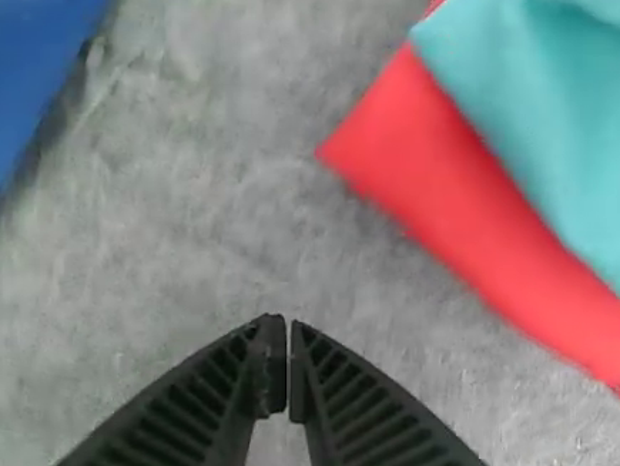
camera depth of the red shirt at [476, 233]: 20.0 centimeters
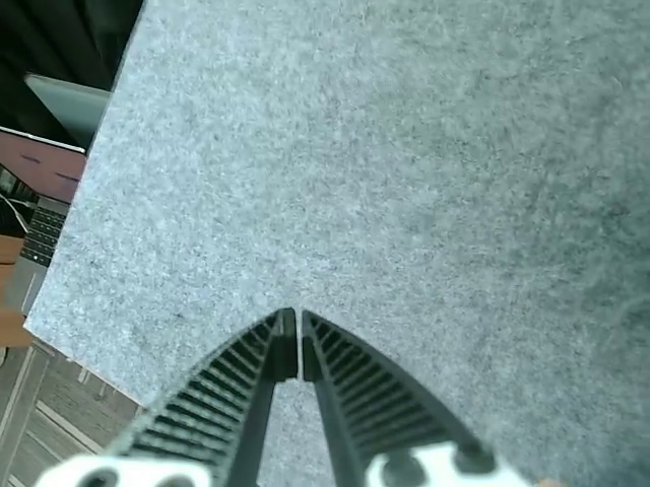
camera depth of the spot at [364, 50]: 33.4 centimeters
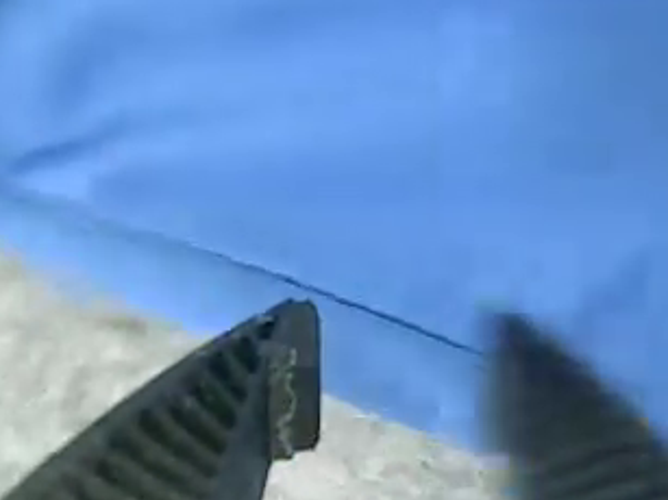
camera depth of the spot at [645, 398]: 22.9 centimeters
